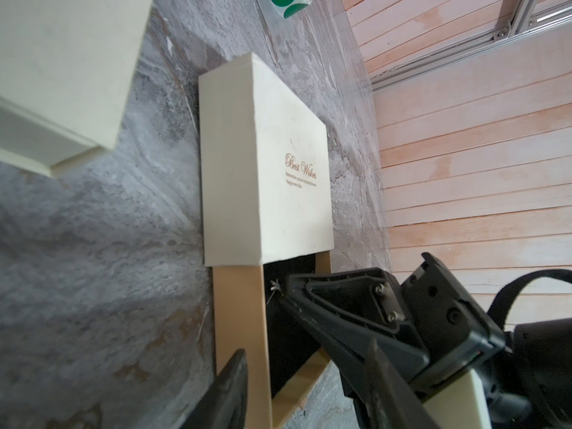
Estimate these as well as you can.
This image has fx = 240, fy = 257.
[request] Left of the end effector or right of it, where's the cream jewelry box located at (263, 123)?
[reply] left
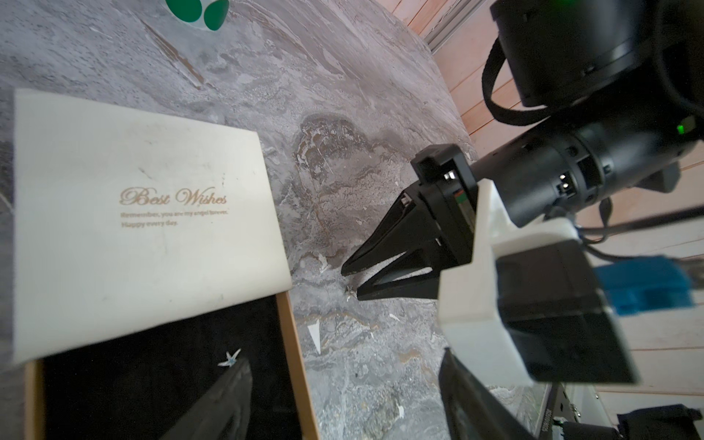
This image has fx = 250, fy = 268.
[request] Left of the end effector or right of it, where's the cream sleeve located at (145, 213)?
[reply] left
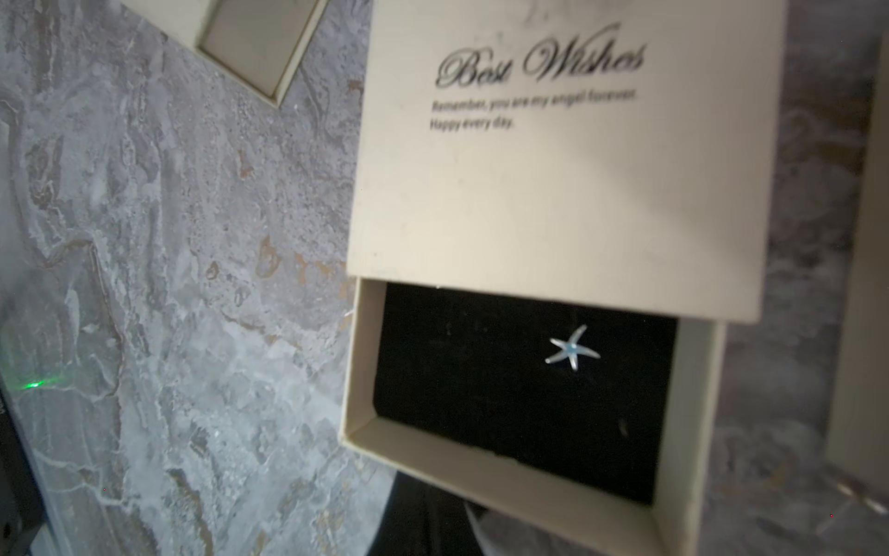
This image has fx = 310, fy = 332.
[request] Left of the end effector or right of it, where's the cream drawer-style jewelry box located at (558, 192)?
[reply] right
